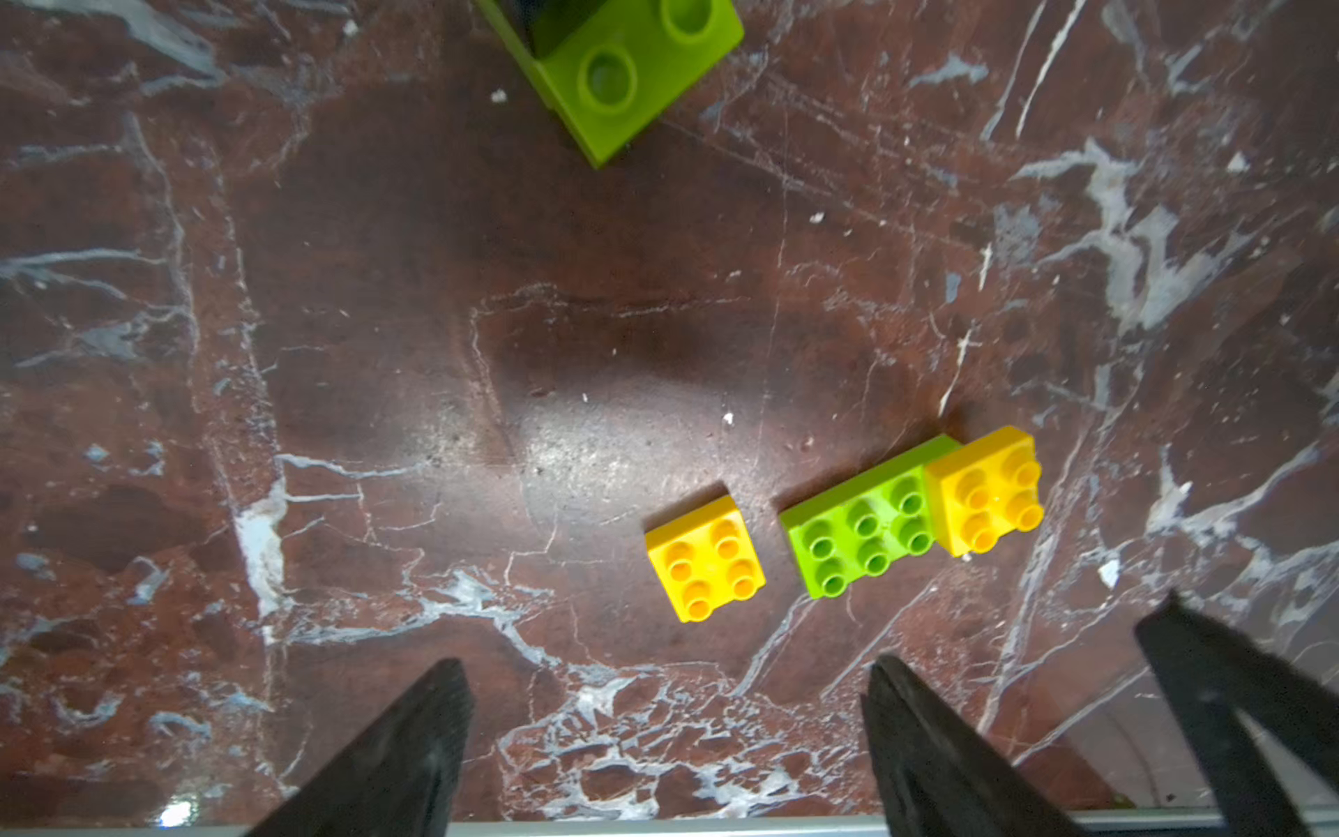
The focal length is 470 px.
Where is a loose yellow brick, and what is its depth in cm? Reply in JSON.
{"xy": [705, 562], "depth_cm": 15.3}
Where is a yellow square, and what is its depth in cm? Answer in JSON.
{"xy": [987, 490], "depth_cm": 14.9}
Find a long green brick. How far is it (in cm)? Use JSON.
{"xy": [858, 536], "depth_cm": 15.4}
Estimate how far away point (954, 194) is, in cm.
13.5
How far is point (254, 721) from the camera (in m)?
0.156
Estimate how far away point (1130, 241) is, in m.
0.151
